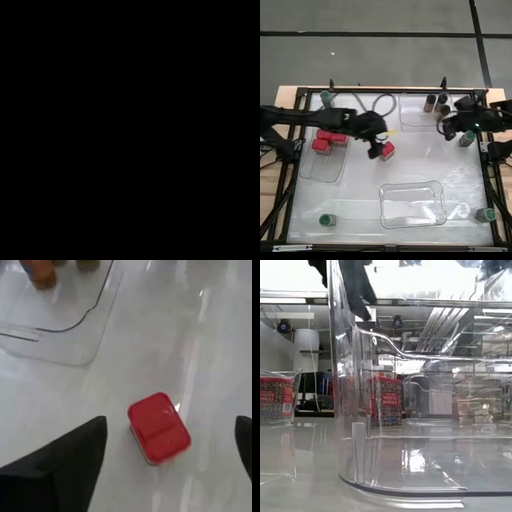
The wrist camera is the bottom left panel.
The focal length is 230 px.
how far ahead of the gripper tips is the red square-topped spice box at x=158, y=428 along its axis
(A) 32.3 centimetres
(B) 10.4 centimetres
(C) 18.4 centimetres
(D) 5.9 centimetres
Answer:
(B)
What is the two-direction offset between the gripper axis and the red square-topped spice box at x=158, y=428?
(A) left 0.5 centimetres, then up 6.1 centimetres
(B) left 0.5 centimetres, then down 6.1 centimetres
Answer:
(B)
